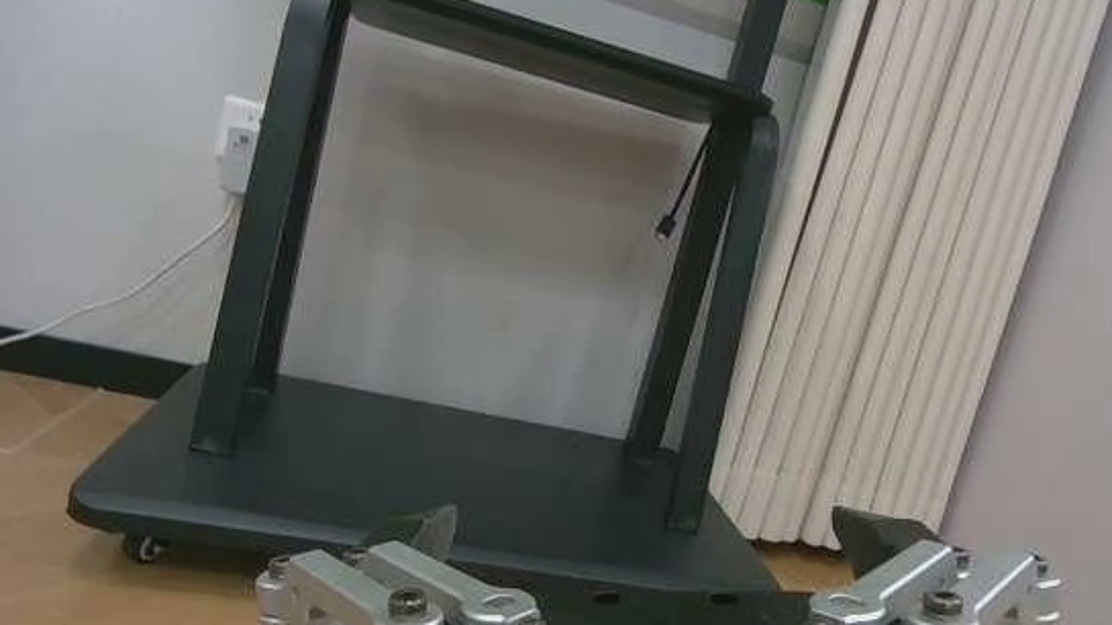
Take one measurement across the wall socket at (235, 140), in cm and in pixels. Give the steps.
Real span ~ 11.8 cm
Edges: (225, 188), (245, 100)
Apparent span = sqrt((245 - 225)**2 + (188 - 100)**2) = 90 px
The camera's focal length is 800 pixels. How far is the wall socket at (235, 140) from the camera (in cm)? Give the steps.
Depth = focal length * real span / apparent span = 800 * 11.8 / 90 = 104.9 cm
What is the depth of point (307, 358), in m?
1.110
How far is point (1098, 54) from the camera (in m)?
1.083
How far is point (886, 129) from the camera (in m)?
1.037
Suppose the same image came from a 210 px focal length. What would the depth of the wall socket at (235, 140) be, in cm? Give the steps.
Depth = focal length * real span / apparent span = 210 * 11.8 / 90 = 27.5 cm
